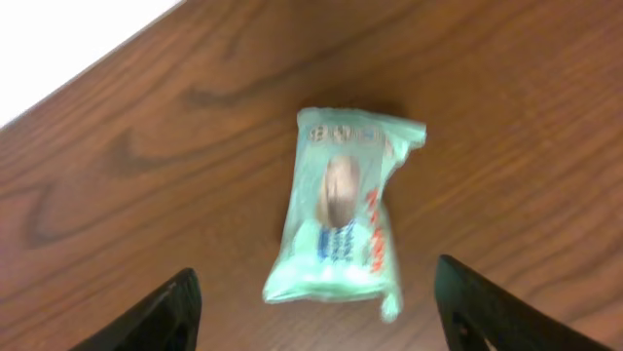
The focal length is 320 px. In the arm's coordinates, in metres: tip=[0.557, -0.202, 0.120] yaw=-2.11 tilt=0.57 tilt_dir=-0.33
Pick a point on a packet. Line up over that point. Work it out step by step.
Packet: at (334, 266)
Going straight down, the gripper lands at: (328, 257)
Offset right in the image ~ 0.004 m
Offset up in the image ~ -0.005 m
Image right, in the arm's axes = (cos(yaw), sin(yaw)) = (cos(-2.11), sin(-2.11)) = (-0.513, -0.858)
Image up, in the arm's axes = (-sin(yaw), cos(yaw)) = (0.858, -0.513)
Move = offset right * image right + offset up * image up = 0.004 * (-0.513, -0.858) + (-0.005) * (0.858, -0.513) = (-0.006, -0.001) m
Target = tip + move = (0.557, -0.202) + (-0.006, -0.001) = (0.551, -0.203) m
Length of the move = sqrt((-0.006)**2 + (-0.001)**2) = 0.006 m
Lined up before the move (within 0.02 m)? 0.006 < 0.02, so yes
